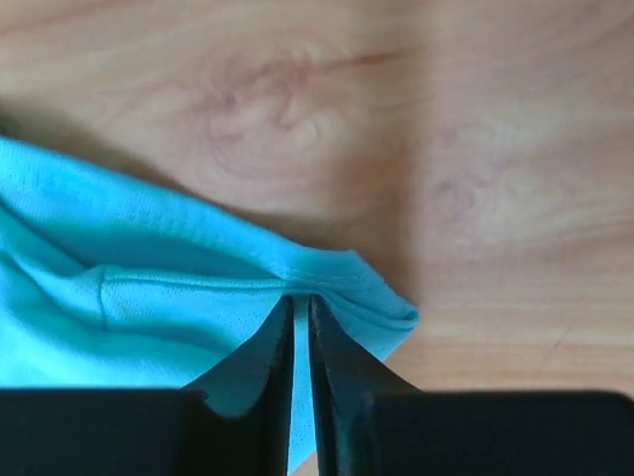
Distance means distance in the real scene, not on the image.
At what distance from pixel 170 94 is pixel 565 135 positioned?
0.346 ft

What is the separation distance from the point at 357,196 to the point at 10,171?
106 mm

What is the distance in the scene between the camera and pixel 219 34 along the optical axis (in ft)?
0.401

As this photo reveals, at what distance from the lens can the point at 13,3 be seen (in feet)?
0.410

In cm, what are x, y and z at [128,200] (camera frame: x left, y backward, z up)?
(5.7, -14.1, 1.1)

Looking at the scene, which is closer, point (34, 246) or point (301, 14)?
point (301, 14)

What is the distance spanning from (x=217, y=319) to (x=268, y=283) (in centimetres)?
2.3

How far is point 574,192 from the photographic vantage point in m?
0.128

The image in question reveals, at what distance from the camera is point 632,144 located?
121 mm

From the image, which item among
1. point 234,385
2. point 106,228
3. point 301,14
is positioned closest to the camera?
point 234,385

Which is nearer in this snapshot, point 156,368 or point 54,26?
point 54,26

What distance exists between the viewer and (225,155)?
5.33 inches

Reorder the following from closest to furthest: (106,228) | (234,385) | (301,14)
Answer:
1. (234,385)
2. (301,14)
3. (106,228)

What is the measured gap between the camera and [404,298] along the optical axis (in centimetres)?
14.8

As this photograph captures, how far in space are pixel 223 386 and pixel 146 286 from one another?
0.080m

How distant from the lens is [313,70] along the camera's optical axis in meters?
0.123

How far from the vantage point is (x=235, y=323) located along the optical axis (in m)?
0.151

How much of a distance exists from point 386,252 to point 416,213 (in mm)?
15

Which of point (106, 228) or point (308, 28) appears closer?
point (308, 28)

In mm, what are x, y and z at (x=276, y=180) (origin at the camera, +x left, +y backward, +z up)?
(12, -137, 17)

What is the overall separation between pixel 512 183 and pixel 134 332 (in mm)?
128

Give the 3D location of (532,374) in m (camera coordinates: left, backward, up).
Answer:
(-0.070, -0.154, -0.045)

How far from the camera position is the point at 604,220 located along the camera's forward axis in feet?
0.427
